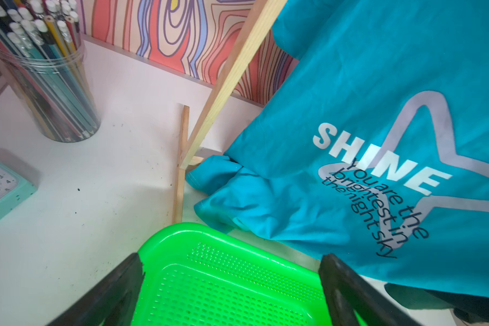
The basket near (214, 282) sideways from the fingers: how far?
[A] left by 2.3 cm
[B] right by 2.3 cm
[A] left by 2.3 cm

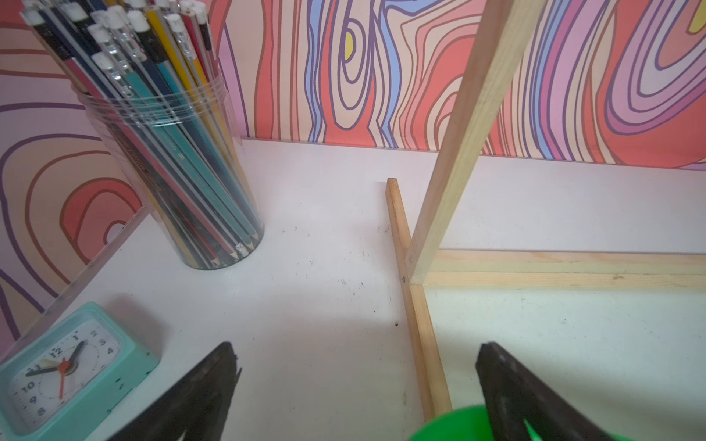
The mint alarm clock sideways from the fingers: how far?
[A] left by 17.3 cm
[B] right by 17.3 cm
[A] left by 17.3 cm

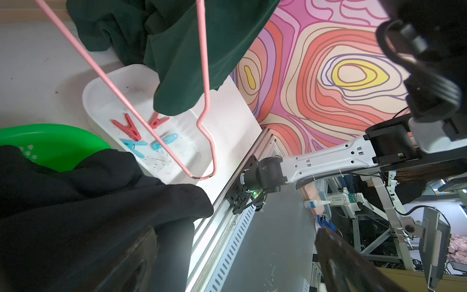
The perforated green basket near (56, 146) sideways from the fingers: how far?
[A] left by 21.8 cm
[B] right by 21.8 cm
[A] left by 21.8 cm

